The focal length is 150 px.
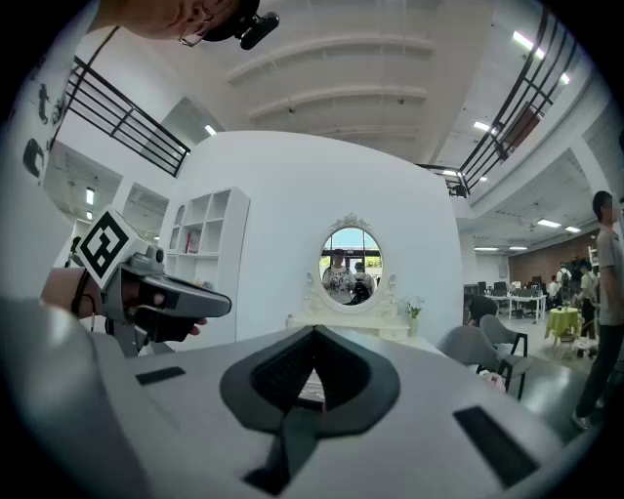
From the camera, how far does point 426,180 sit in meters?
1.055

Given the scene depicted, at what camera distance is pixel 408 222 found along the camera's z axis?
1015 millimetres

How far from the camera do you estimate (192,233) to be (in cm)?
138.6

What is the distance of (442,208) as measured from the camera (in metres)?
0.982

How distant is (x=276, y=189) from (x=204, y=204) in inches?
34.63

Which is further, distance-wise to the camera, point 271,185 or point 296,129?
point 296,129

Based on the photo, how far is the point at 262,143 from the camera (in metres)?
1.575

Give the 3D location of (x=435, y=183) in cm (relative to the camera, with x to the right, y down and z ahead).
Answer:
(110.5, -60.3, 103.5)

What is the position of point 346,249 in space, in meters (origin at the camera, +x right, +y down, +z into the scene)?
(0.261, 0.000, 1.109)

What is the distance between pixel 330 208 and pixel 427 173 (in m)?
0.988

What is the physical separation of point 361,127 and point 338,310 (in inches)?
183.13

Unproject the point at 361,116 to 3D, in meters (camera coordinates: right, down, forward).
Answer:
(1.317, -3.557, 3.055)

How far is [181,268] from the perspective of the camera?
1.263m

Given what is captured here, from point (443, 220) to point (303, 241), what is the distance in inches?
46.66

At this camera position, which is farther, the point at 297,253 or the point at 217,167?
the point at 217,167

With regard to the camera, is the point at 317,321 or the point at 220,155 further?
the point at 220,155

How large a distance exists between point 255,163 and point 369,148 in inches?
48.83

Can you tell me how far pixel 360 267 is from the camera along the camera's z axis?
1055mm

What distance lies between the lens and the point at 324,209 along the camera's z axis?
1.180 metres

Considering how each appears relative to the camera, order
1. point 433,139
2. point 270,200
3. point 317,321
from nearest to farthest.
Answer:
point 317,321
point 270,200
point 433,139

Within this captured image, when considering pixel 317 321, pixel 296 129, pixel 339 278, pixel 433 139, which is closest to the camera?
pixel 317 321

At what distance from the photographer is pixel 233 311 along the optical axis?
3.972ft

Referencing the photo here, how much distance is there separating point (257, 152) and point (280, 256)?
52.63 inches
